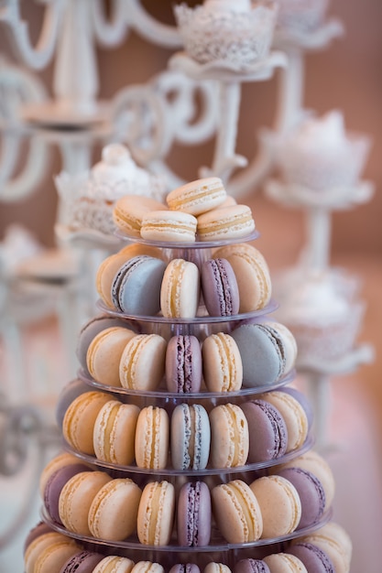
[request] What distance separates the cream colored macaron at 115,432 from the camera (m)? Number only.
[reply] 0.963
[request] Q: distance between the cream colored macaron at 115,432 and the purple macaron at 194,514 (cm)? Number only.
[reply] 7.7
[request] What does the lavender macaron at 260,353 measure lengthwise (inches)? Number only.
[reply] 1.7
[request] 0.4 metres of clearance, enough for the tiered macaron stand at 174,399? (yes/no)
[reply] Yes.
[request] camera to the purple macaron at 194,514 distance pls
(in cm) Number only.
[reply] 94.7
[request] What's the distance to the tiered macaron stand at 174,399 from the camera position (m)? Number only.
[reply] 0.981
